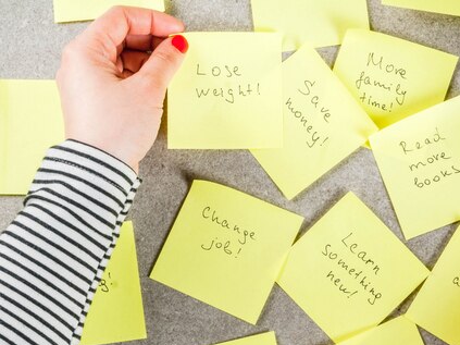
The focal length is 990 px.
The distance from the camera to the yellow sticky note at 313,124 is 641 mm.
